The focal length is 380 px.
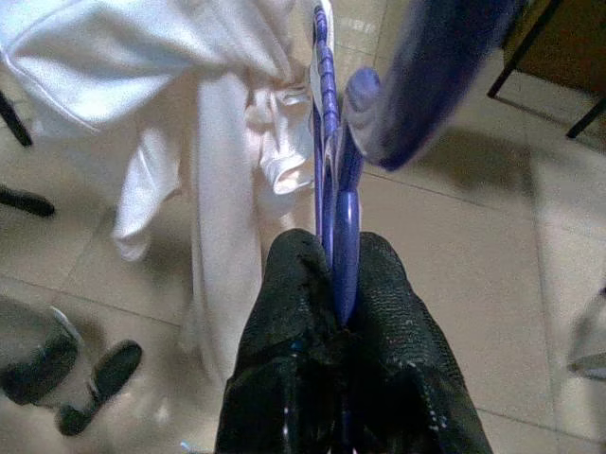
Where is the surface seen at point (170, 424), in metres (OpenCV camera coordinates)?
(-0.233, 0.361, 0.695)

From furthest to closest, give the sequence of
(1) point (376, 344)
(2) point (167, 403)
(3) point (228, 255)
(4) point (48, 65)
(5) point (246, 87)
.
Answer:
(2) point (167, 403)
(3) point (228, 255)
(5) point (246, 87)
(4) point (48, 65)
(1) point (376, 344)

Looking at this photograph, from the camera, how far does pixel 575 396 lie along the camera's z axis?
807 mm

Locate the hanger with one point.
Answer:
(331, 181)

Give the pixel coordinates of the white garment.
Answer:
(204,152)

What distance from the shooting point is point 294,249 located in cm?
7.5

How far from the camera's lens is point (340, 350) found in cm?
6.0

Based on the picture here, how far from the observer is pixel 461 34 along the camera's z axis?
0.153 ft

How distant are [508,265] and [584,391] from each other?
298 mm

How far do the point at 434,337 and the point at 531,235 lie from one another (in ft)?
3.578

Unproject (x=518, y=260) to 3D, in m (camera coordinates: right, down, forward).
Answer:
(0.543, 0.089, 0.948)

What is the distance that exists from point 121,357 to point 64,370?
0.258 meters

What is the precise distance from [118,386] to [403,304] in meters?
0.720

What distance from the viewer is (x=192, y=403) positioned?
717mm

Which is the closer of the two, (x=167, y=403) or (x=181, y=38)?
(x=181, y=38)

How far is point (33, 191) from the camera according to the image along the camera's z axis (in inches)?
35.40

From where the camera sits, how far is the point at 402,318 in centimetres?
6.2

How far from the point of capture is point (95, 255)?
0.836m

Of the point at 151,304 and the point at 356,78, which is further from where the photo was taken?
the point at 151,304
